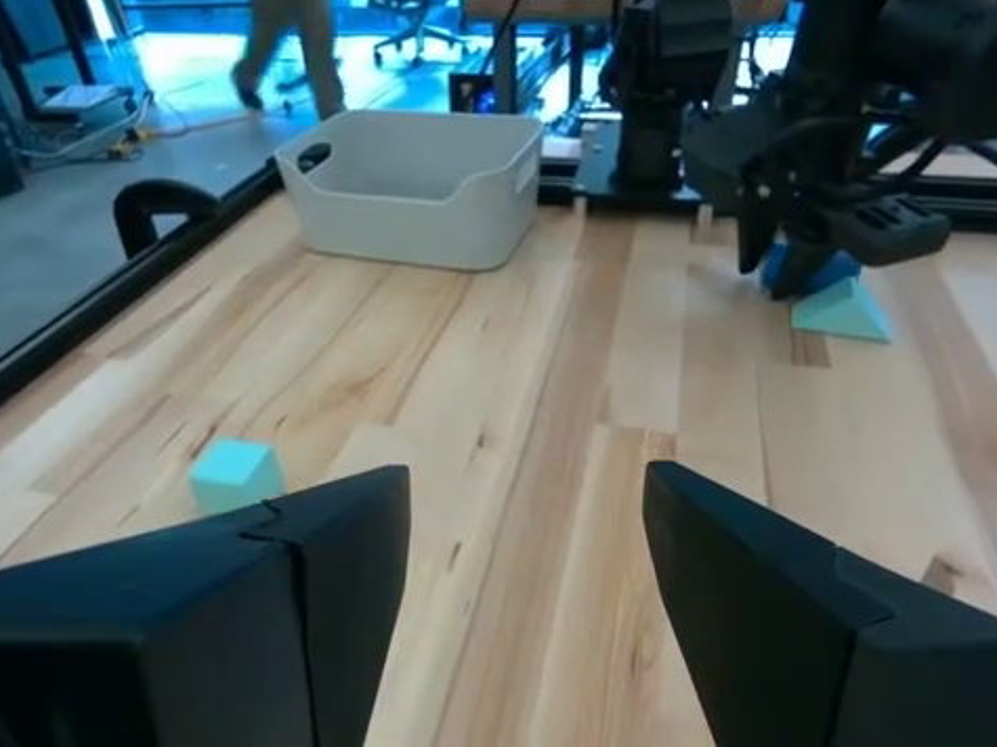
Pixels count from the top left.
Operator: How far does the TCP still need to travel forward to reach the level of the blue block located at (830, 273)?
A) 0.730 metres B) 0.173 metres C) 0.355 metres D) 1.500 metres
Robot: C) 0.355 metres
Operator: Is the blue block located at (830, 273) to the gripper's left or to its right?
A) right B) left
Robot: A) right
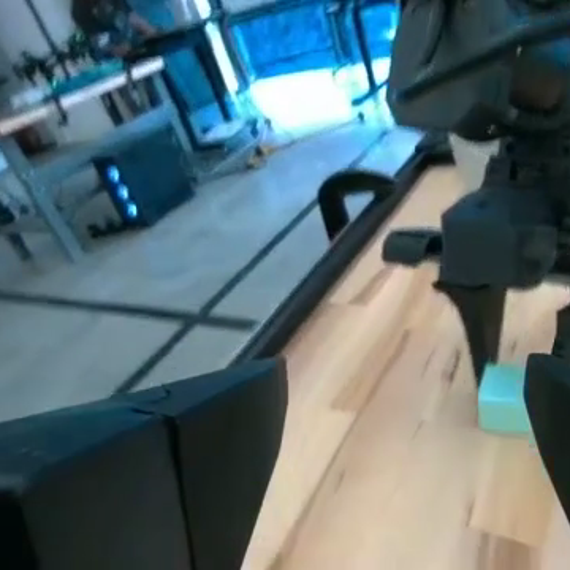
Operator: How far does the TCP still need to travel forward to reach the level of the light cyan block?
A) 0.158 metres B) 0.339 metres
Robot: A) 0.158 metres
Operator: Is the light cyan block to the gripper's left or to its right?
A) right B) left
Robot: A) right
